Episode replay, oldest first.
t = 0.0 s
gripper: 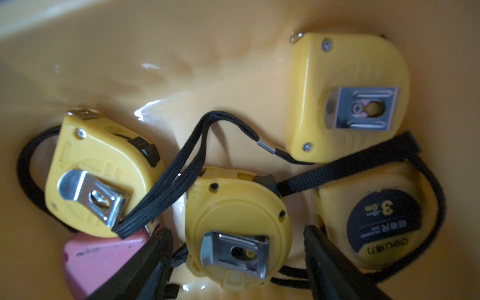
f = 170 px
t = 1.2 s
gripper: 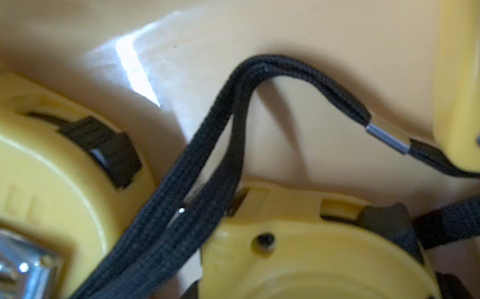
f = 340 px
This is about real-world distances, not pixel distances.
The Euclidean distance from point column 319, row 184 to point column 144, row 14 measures 6.2 centimeters.
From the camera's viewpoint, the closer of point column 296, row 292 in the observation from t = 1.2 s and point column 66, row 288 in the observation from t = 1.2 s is point column 296, row 292 in the observation from t = 1.2 s.
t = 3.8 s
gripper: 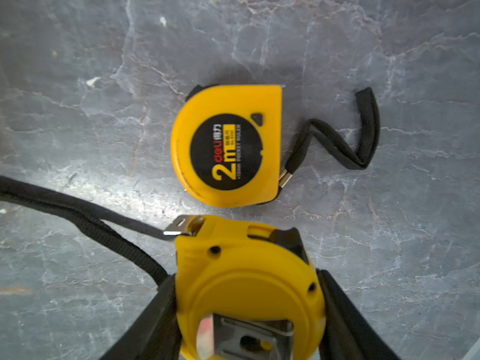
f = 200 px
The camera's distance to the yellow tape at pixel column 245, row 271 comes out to 6.9 centimeters.
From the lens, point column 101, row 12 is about 10.1 centimeters away.
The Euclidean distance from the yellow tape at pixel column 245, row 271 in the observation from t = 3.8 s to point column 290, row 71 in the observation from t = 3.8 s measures 10.1 centimeters.
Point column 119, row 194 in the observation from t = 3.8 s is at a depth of 13.0 centimeters.
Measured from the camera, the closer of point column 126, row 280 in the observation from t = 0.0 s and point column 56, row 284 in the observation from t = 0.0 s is point column 126, row 280 in the observation from t = 0.0 s.
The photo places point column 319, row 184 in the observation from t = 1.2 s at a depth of 9.6 centimeters.
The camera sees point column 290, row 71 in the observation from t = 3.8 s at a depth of 11.3 centimeters.
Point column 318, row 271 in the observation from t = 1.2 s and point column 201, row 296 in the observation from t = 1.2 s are 2.7 centimeters apart.
